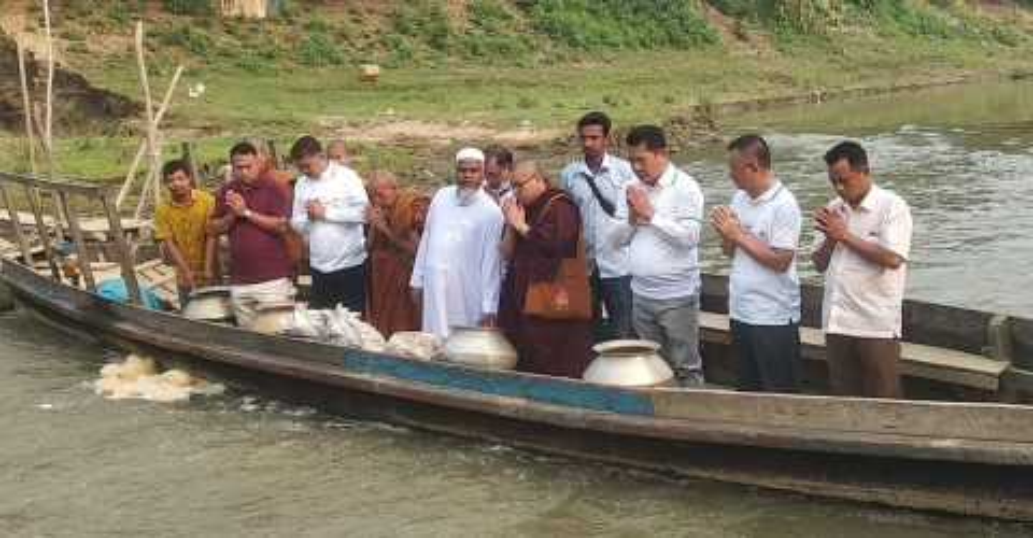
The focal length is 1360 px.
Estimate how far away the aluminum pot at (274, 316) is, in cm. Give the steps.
Endpoints: (250, 321), (292, 321)
True size ≈ 26.5 cm
Apparent size = 292 - 250 = 42 px
Distance from the camera = focal length × true size / apparent size = 1360 × 26.5 / 42 = 858.1 cm
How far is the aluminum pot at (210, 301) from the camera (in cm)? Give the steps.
Endpoints: (181, 309), (231, 309)
True size ≈ 33.2 cm
Apparent size = 231 - 181 = 50 px
Distance from the camera = focal length × true size / apparent size = 1360 × 33.2 / 50 = 903.0 cm
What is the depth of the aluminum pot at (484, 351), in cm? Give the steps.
Endpoints: (441, 349), (517, 355)
True size ≈ 40.6 cm
Apparent size = √((517 - 441)² + (355 - 349)²) = 76 px
Distance from the camera = focal length × true size / apparent size = 1360 × 40.6 / 76 = 726.5 cm
